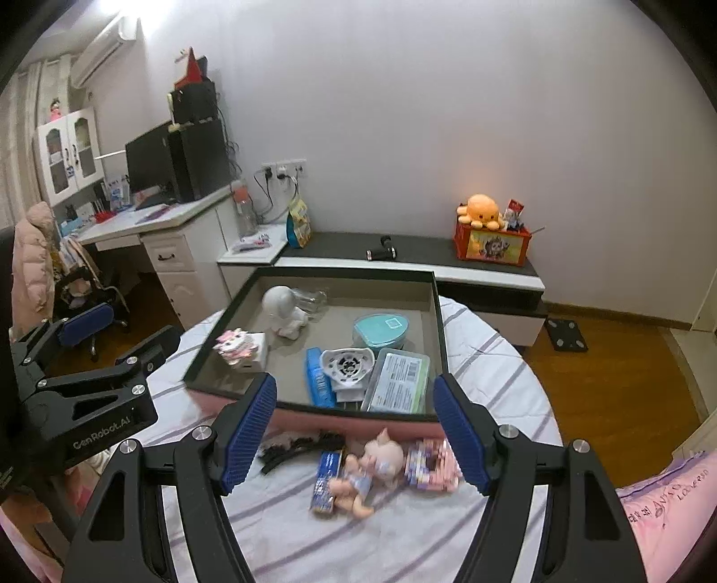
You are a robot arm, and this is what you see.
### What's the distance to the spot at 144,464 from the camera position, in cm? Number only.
5.7

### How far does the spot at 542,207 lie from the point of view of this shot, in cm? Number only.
106.8

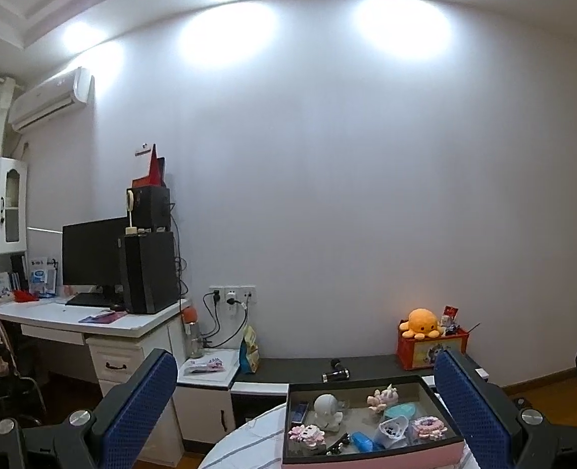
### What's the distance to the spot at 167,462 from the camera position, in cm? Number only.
108.4

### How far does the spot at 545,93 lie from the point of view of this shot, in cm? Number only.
136.2

